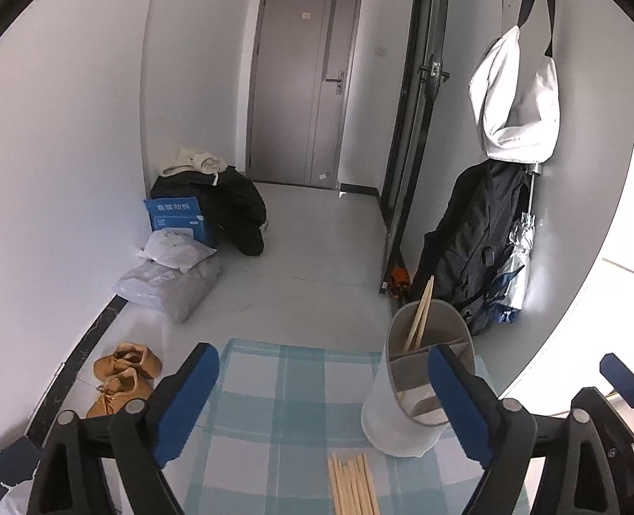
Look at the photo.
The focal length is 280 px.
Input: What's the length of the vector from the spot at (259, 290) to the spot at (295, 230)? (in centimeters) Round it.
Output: 63 centimetres.
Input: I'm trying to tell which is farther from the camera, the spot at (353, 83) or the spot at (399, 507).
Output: The spot at (353, 83).
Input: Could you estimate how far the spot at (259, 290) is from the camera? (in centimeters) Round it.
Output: 121 centimetres.
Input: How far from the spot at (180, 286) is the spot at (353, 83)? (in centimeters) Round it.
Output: 206 centimetres.
